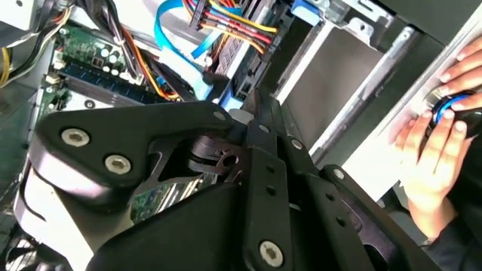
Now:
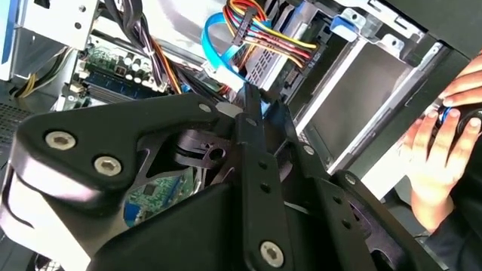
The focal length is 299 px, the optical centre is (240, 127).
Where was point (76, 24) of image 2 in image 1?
[18, 2]
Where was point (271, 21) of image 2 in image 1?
[243, 9]
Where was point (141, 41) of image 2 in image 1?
[110, 29]
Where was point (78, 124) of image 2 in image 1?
on the gripper
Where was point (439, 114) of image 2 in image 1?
[433, 114]
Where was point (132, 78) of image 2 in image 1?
[109, 70]
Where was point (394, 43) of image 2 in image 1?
[362, 28]
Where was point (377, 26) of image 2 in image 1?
[345, 10]
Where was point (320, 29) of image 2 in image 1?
[283, 12]
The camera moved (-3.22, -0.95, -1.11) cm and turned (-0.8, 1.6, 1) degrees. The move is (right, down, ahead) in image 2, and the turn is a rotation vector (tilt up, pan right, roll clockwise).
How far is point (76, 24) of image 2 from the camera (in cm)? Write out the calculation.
Same point in image 1: (18, 2)
Lens distortion: small
Corrected for the turn = (18, 2) rotated by (0.8, -1.6, -1) degrees = (1, -2)
Disparity in x = 1 − 76 = -75 px
Pixels from centre = 1 − 240 = -239 px
Depth = (focal length × move right − pixels from centre × move ahead) ÷ disparity = (299 × (-3.22) − (-239) × (-1.11)) ÷ (-75) = (-962.78 − 265.29) ÷ (-75) = -1228.07 ÷ (-75) = 16.4 cm
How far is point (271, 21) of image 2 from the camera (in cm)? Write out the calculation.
Same point in image 1: (243, 9)
Lens distortion: small
Corrected for the turn = (243, 9) rotated by (0.8, -1.6, -1) degrees = (233, 4)
Disparity in x = 233 − 271 = -38 px
Pixels from centre = 233 − 240 = -7 px
Depth = (focal length × move right − pixels from centre × move ahead) ÷ disparity = (299 × (-3.22) − (-7) × (-1.11)) ÷ (-38) = (-962.78 − 7.77) ÷ (-38) = -970.55 ÷ (-38) = 25.5 cm
